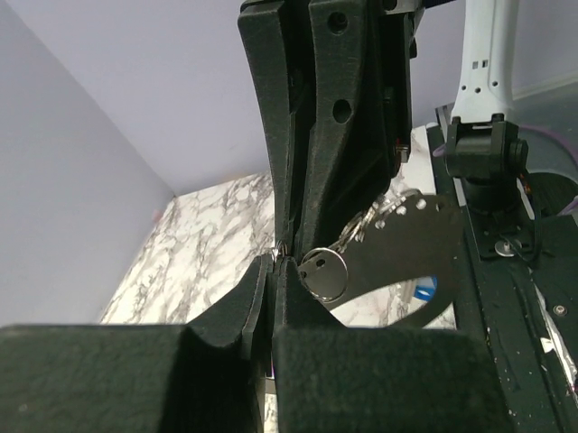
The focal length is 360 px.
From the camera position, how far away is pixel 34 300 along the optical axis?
2.187 feet

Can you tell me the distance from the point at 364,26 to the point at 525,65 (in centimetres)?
68.5

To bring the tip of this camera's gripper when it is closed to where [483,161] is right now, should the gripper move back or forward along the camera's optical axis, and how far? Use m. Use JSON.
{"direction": "forward", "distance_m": 0.267}

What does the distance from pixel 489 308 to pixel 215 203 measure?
65.5 cm

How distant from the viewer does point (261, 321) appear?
95 millimetres

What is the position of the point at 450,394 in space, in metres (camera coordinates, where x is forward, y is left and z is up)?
(0.031, -0.014, -0.015)

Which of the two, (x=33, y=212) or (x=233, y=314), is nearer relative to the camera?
(x=233, y=314)

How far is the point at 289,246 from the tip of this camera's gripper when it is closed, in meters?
0.018

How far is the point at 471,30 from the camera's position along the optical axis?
40.4 centimetres

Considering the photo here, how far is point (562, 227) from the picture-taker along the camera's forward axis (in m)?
0.443

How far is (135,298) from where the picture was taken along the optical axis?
0.756 metres

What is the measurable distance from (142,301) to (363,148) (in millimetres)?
696

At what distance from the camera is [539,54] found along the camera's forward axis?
623mm

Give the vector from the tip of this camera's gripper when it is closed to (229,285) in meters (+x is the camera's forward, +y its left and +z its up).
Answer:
(0.499, 0.107, -0.099)

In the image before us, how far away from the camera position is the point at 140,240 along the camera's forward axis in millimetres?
915

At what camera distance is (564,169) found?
1.659 feet

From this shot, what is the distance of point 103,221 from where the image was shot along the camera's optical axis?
32.53 inches

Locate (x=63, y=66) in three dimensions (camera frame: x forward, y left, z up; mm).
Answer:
(801, 523, 355)

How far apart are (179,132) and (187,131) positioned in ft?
0.077

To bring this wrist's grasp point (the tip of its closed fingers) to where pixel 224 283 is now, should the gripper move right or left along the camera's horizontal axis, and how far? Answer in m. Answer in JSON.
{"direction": "left", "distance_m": 0.119}

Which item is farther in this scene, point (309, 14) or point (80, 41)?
point (80, 41)

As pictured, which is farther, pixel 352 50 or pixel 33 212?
pixel 33 212

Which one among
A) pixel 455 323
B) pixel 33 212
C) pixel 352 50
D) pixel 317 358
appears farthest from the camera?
pixel 33 212

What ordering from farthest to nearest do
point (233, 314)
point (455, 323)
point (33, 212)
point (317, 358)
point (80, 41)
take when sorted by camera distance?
point (80, 41), point (33, 212), point (455, 323), point (233, 314), point (317, 358)

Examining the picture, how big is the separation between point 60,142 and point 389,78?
0.823m

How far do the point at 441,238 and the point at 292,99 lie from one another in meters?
0.088

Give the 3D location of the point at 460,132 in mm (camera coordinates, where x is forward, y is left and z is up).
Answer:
(434, -207, 110)
